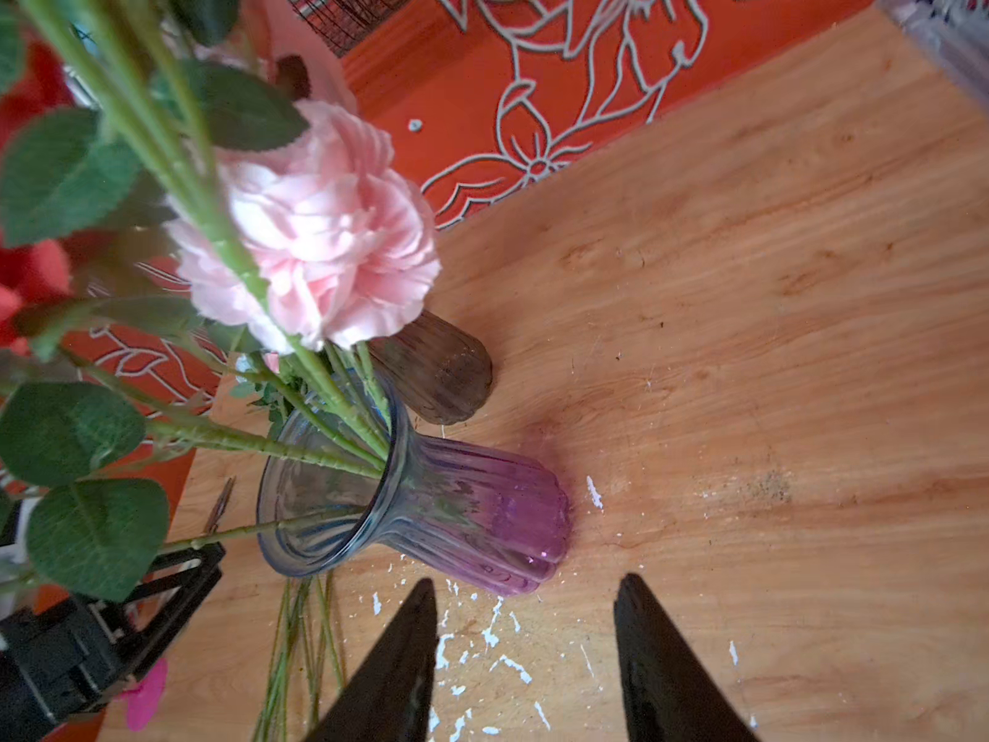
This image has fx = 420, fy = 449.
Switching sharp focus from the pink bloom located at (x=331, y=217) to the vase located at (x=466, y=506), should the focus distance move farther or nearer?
farther

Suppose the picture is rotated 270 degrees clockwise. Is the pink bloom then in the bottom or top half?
bottom

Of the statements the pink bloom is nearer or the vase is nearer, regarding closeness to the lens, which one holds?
the pink bloom is nearer

